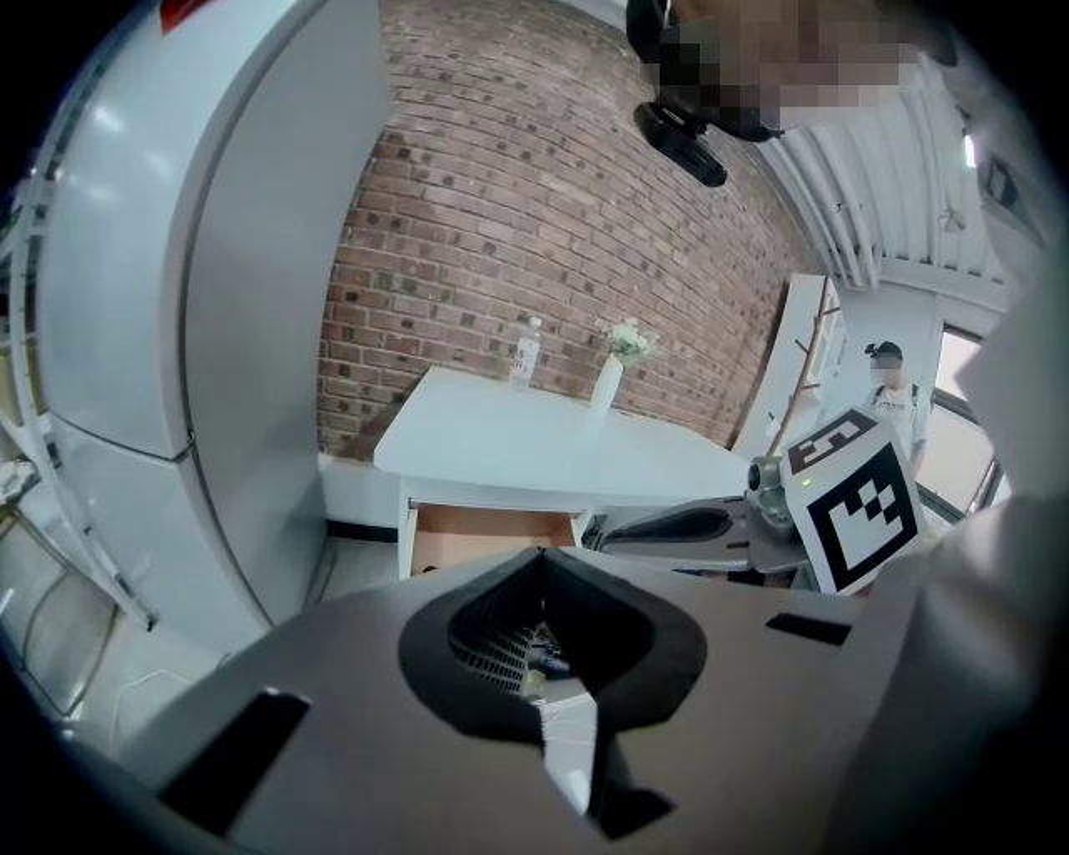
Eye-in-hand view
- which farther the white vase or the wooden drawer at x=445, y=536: the white vase
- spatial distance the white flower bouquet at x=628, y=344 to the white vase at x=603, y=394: 181 millimetres
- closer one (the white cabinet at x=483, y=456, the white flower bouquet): the white cabinet
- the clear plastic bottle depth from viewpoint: 707 millimetres
